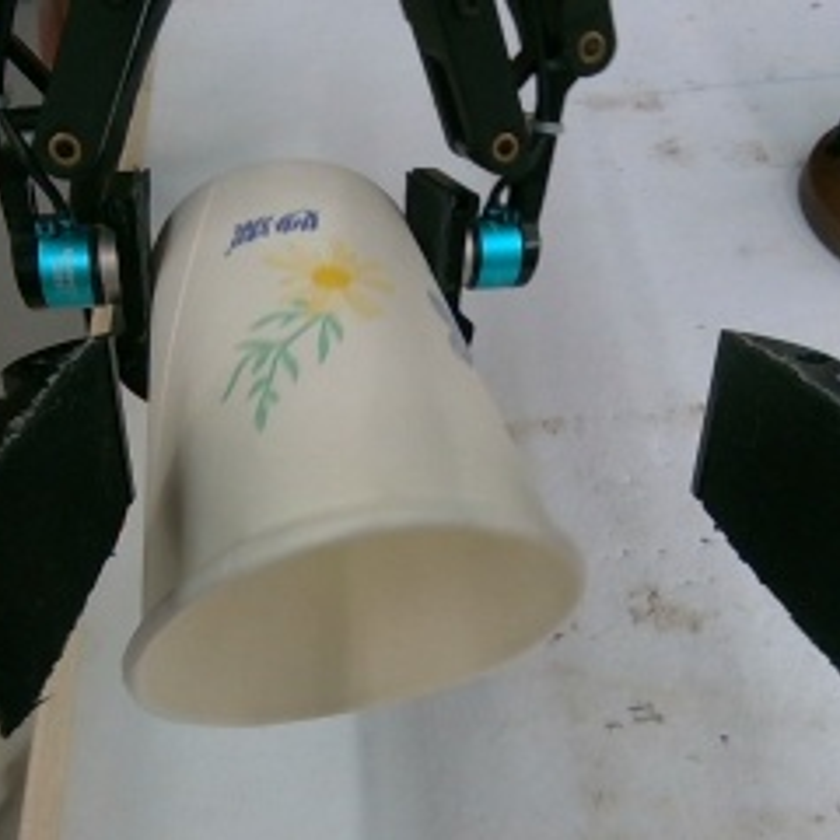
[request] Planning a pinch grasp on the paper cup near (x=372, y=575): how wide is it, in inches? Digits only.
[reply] 2
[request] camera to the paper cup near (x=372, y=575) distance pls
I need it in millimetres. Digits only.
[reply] 99
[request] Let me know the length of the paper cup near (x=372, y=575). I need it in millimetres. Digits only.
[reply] 90
